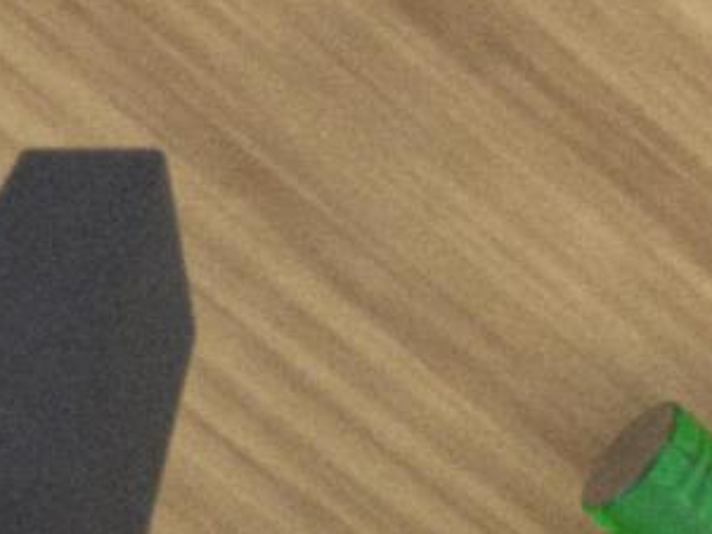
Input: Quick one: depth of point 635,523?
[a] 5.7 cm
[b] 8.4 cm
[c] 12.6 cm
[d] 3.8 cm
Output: c
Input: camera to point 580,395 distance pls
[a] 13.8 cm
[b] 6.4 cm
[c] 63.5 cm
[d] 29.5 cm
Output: a
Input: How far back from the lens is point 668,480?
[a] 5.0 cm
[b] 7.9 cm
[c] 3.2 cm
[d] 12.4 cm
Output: d
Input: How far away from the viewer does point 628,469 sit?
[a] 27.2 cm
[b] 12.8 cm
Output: b
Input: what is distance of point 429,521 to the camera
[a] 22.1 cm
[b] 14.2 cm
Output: b
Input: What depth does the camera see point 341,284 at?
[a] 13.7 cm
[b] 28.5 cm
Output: a
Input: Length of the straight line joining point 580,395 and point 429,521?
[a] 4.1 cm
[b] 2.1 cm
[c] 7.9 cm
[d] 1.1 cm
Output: b
